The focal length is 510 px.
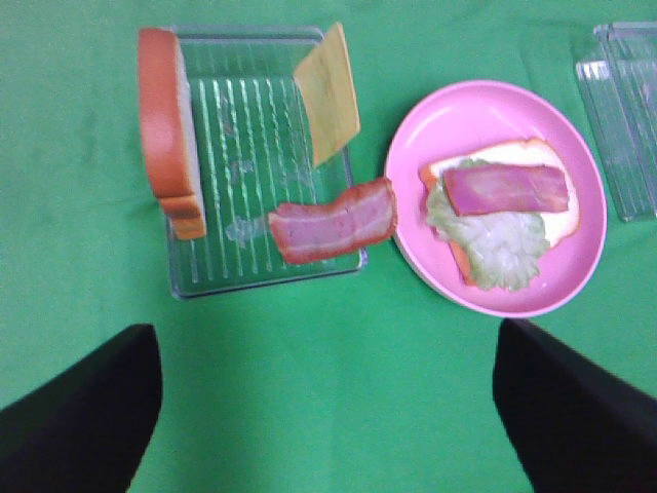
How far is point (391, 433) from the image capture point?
38.7 cm

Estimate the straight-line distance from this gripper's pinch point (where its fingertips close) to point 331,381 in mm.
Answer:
276

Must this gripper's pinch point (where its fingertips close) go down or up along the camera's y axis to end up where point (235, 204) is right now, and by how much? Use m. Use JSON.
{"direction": "up", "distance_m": 0.046}

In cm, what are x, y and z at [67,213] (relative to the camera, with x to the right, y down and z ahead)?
(-18.2, -0.7, 35.8)

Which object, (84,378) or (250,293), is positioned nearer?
(84,378)

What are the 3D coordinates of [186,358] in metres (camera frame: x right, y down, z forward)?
(-0.099, 0.095, 0.358)

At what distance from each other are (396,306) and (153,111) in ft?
0.807

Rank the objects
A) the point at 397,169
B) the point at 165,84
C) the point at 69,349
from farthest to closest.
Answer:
the point at 397,169 → the point at 69,349 → the point at 165,84

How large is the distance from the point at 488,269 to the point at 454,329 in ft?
0.201

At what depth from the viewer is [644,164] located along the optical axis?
20.34 inches

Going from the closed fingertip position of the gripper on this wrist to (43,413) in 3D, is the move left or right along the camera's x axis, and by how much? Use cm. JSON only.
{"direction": "left", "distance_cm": 4.4}

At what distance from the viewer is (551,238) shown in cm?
43.6

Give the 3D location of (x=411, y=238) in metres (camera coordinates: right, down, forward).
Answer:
(0.069, 0.012, 0.413)

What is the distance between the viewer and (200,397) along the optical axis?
1.164ft

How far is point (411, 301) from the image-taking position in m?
0.415

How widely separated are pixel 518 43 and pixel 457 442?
14.99 inches

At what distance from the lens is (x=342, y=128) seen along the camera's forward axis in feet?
1.216

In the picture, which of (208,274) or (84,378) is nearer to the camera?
(84,378)

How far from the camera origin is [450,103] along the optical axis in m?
0.446

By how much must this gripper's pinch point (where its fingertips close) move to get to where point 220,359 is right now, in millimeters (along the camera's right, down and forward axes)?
(-76, 66, 243)

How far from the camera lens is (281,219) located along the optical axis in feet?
1.281

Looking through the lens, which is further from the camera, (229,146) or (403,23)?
(403,23)

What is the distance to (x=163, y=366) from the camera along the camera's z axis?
35.3 centimetres

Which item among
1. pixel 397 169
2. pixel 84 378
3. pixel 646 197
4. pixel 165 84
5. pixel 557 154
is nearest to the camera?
pixel 84 378

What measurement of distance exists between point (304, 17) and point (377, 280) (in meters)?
0.240

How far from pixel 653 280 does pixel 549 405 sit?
0.479 m

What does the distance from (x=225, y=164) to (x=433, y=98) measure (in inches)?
7.16
